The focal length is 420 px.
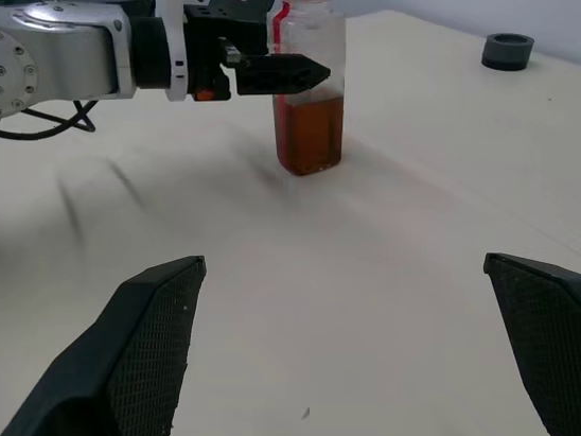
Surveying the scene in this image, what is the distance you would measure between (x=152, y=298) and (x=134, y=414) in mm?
18

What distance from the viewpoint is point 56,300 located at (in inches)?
10.96

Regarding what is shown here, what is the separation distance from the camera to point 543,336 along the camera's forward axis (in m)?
0.077

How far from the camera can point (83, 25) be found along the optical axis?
0.920ft

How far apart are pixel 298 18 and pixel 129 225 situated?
20.9cm

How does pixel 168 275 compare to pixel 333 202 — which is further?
pixel 333 202

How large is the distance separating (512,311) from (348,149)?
346mm

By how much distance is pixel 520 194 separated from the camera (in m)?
0.349

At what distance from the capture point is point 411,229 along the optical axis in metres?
0.320

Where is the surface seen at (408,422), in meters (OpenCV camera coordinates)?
(0.057, 0.099, 0.196)

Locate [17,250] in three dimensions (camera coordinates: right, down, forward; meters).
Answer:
(-0.207, 0.025, 0.321)

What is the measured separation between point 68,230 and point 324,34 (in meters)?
0.257

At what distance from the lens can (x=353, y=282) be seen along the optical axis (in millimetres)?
278

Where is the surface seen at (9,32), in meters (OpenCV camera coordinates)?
(-0.172, -0.114, 0.262)

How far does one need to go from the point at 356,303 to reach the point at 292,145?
16.7 centimetres

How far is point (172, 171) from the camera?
40.3 centimetres

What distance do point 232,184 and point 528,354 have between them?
32.2 centimetres

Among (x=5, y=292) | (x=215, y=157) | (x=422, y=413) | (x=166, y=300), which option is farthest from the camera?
(x=215, y=157)

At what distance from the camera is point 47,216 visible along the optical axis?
353mm

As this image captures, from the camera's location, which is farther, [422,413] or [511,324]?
[422,413]

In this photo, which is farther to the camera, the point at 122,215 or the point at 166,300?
the point at 122,215

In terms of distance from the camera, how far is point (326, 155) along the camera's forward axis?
388 millimetres

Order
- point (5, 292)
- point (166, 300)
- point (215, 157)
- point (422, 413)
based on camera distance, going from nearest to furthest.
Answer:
point (166, 300)
point (422, 413)
point (5, 292)
point (215, 157)
